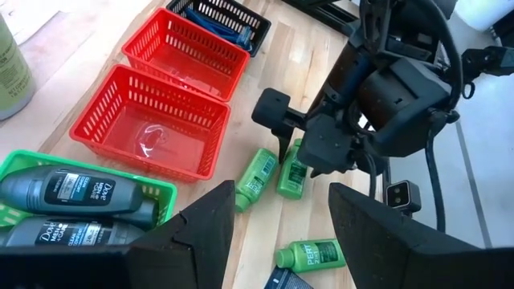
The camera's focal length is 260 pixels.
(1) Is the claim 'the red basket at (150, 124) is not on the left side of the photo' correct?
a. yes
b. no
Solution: b. no
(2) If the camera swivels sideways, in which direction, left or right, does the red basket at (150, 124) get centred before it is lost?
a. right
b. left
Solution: b. left
